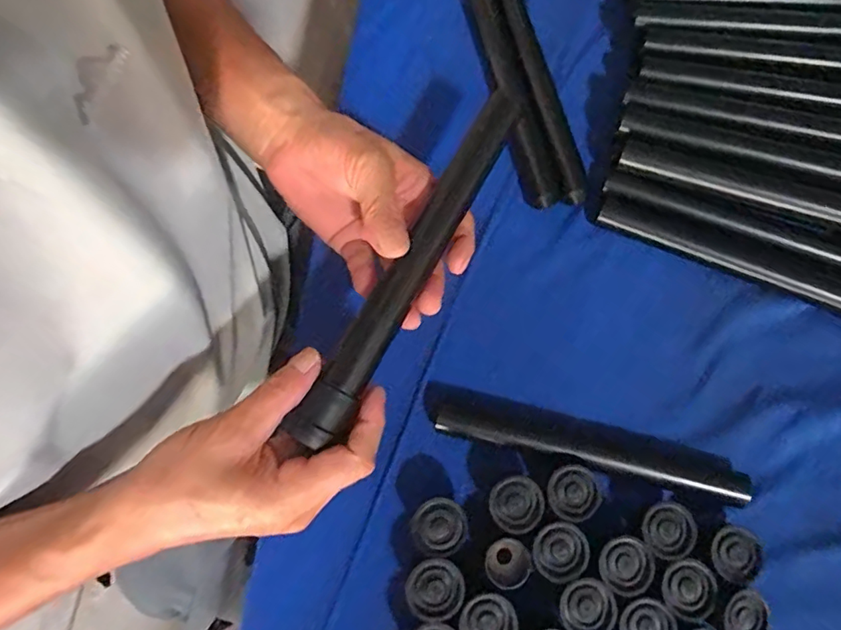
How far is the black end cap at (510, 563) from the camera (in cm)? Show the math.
Opposite edges: (507, 537), (507, 590)
Real span ~ 3.4 cm
Span in the image = 590 - 537 = 53 px
Focal length ~ 510 px
Depth = focal length * real span / span in the image = 510 * 3.4 / 53 = 32.7 cm
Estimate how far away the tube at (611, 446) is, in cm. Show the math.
Opposite edges: (438, 406), (750, 483)
Real span ~ 22.8 cm
Span in the image = sqrt((750 - 438)**2 + (483 - 406)**2) = 321 px
Depth = focal length * real span / span in the image = 510 * 22.8 / 321 = 36.2 cm
